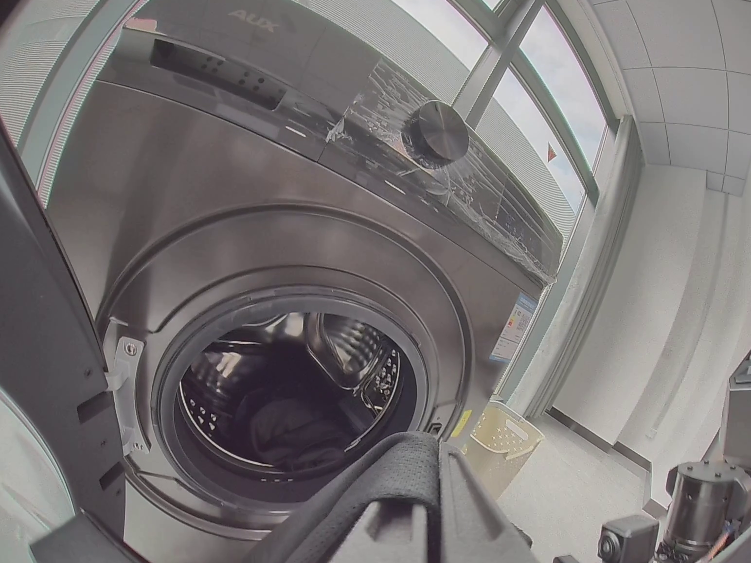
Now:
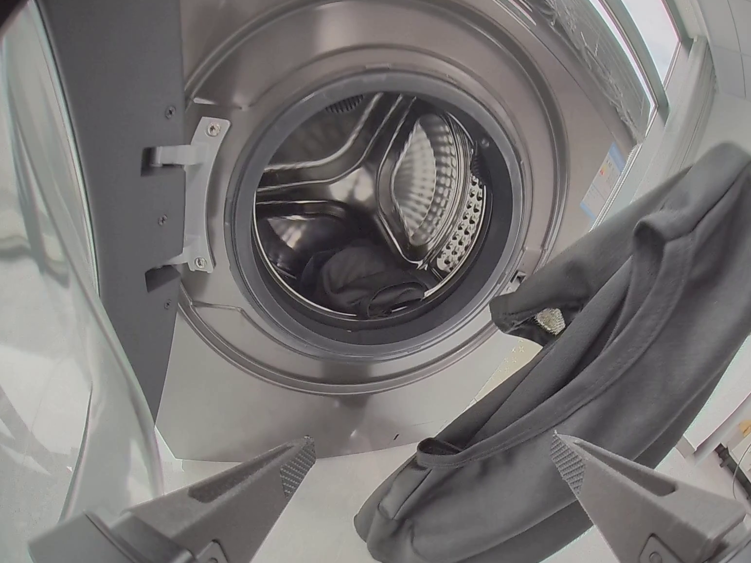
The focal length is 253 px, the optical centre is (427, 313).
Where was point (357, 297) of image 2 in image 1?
[282, 455]
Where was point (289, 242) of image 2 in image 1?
[225, 371]
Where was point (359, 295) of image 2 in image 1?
[284, 454]
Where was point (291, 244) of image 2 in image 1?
[228, 373]
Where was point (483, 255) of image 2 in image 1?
[398, 413]
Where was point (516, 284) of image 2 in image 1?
[433, 433]
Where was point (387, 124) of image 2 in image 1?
hidden
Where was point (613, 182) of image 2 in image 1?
[525, 325]
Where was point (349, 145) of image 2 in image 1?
hidden
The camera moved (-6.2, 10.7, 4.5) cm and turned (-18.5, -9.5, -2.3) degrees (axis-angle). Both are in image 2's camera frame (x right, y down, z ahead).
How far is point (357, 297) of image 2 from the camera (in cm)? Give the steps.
Same point in image 1: (282, 455)
Lens distortion: too large to triangulate
Estimated depth ~ 33.6 cm
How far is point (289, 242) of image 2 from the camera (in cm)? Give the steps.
Same point in image 1: (225, 371)
Lens distortion: too large to triangulate
Estimated depth ~ 45.5 cm
